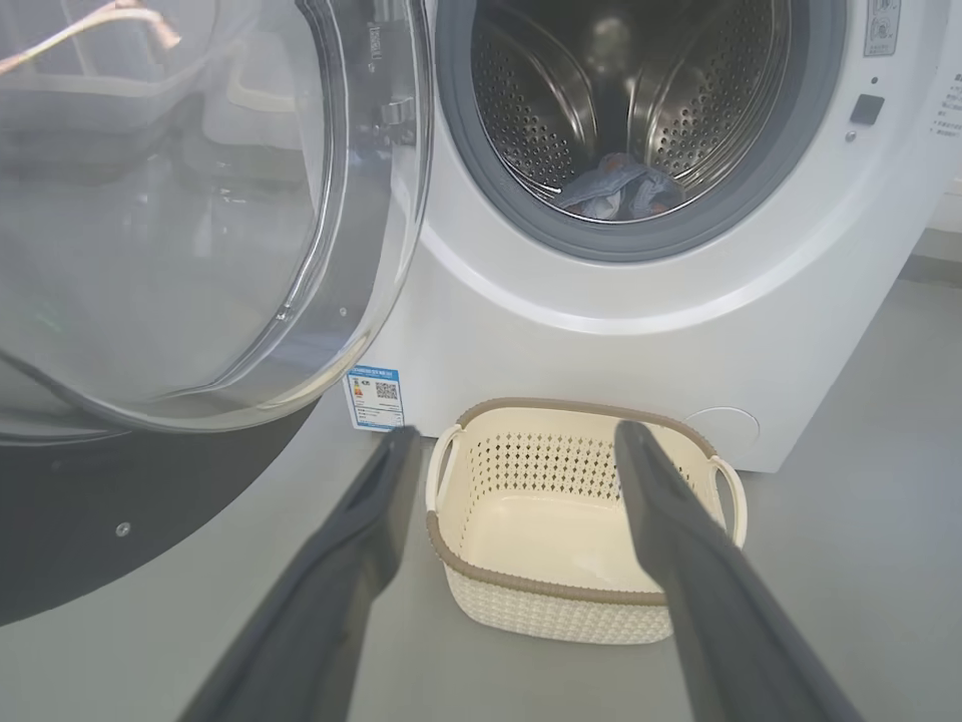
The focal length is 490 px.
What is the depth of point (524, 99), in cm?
66.5
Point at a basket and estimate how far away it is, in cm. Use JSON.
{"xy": [571, 530], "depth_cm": 56.8}
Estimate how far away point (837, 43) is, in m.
0.358
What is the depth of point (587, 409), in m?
0.540
